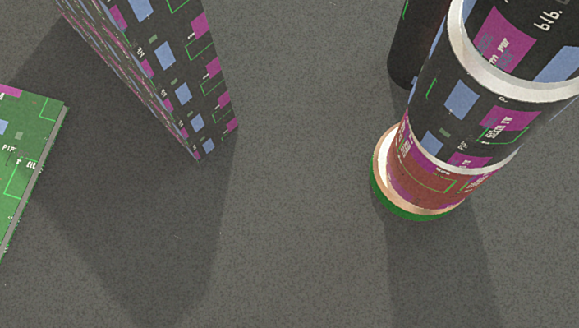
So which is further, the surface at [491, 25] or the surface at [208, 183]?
surface at [208, 183]
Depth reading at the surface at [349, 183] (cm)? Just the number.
49.9
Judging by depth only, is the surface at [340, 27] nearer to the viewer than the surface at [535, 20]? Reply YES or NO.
NO.
